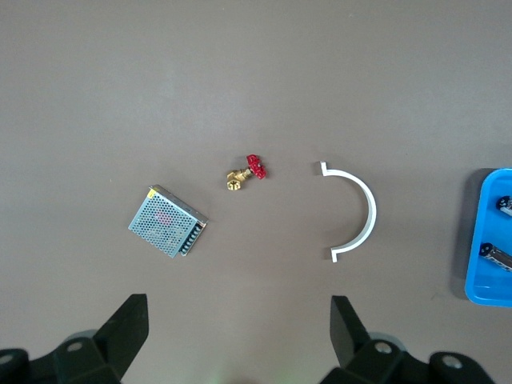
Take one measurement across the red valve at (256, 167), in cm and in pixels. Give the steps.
True span ≈ 4.9 cm
Endpoints: (249, 155), (263, 178)
Apparent span = sqrt((263 - 249)^2 + (178 - 155)^2) = 27 px
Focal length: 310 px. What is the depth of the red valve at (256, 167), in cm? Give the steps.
Distance = focal length * true span / apparent span = 310 * 4.9 / 27 = 56.3 cm
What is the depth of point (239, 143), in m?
0.607
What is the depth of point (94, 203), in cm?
65.7
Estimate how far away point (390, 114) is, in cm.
57.3
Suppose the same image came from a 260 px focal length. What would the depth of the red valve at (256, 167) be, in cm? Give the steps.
Distance = focal length * true span / apparent span = 260 * 4.9 / 27 = 47.2 cm
